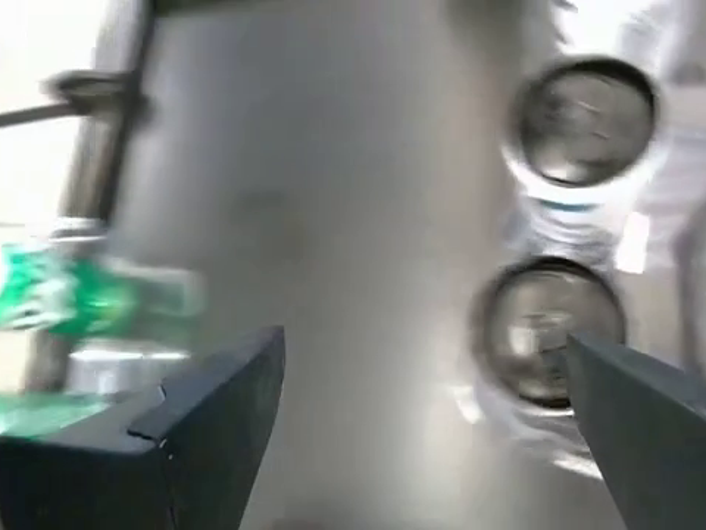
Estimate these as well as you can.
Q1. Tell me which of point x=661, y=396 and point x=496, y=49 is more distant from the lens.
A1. Point x=496, y=49

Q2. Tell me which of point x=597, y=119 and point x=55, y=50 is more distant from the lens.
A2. Point x=55, y=50

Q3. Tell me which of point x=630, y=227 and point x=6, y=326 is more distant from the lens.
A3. Point x=6, y=326

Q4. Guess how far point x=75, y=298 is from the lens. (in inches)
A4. 15.9 inches

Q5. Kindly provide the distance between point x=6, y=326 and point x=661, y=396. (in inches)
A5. 17.1 inches

